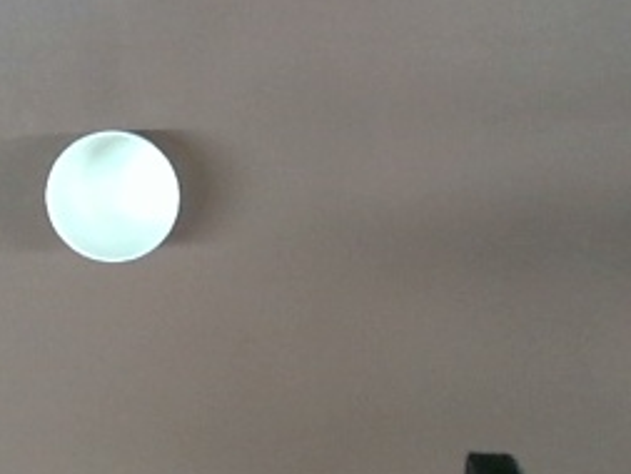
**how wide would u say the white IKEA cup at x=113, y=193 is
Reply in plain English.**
To fit around the white IKEA cup at x=113, y=193, the fingers should spread 3.0 inches.

